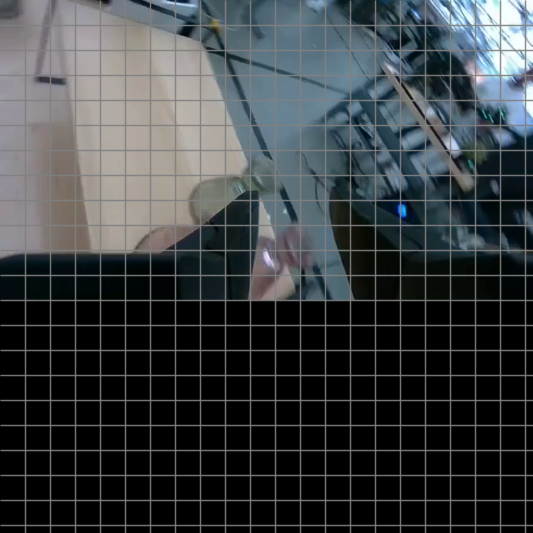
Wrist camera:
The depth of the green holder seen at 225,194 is 27.9 cm.
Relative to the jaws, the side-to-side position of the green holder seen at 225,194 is 5.5 cm to the left.
